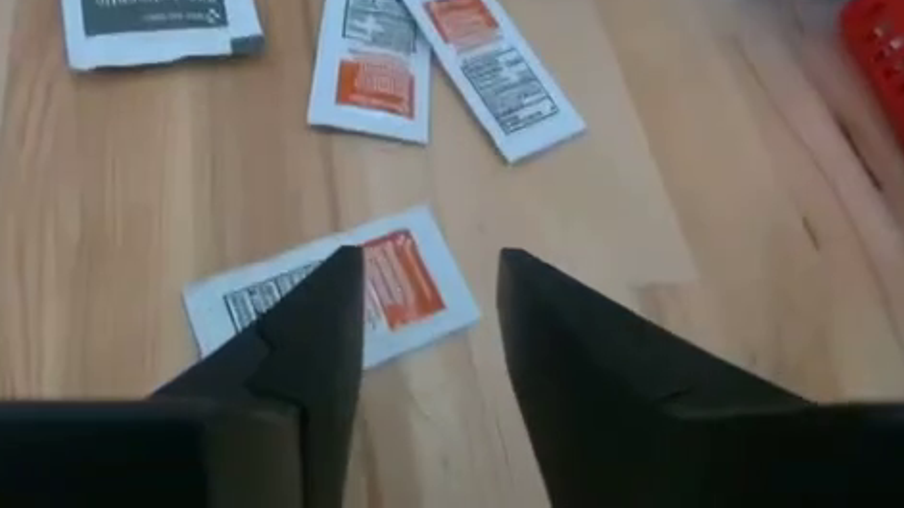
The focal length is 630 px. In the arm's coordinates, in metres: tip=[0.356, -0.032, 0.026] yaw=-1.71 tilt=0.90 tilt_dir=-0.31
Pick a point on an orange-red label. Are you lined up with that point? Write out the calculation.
Orange-red label: at (404, 296)
Spot straight below the gripper: (382, 329)
Gap right in the picture ≈ 0.005 m
Gap up in the picture ≈ 0.008 m
Picture right, in the arm's axes = (cos(yaw), sin(yaw)) = (cos(-1.71), sin(-1.71)) = (-0.139, -0.990)
Picture up, in the arm's axes = (-sin(yaw), cos(yaw)) = (0.990, -0.139)
Move = gap right · picture right + gap up · picture up = 0.005 · (-0.139, -0.990) + 0.008 · (0.990, -0.139) = (0.007, -0.006) m
Goal = tip + move = (0.356, -0.032) + (0.007, -0.006) = (0.363, -0.038) m
Distance to move = √(0.007² + (-0.006)²) = 0.009 m
Lined up (within 0.02 m)? 0.009 < 0.02, so yes
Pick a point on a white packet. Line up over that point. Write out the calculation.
White packet: at (528, 115)
Spot straight below the gripper: (382, 329)
Gap right in the picture ≈ 0.043 m
Gap up in the picture ≈ 0.064 m
Picture right, in the arm's axes = (cos(yaw), sin(yaw)) = (cos(-1.71), sin(-1.71)) = (-0.139, -0.990)
Picture up, in the arm's axes = (-sin(yaw), cos(yaw)) = (0.990, -0.139)
Move = gap right · picture right + gap up · picture up = 0.043 · (-0.139, -0.990) + 0.064 · (0.990, -0.139) = (0.057, -0.051) m
Goal = tip + move = (0.356, -0.032) + (0.057, -0.051) = (0.413, -0.083) m
Distance to move = √(0.057² + (-0.051)²) = 0.076 m
Lined up to begin with (within 0.02 m)? 0.076 ≥ 0.02, so no
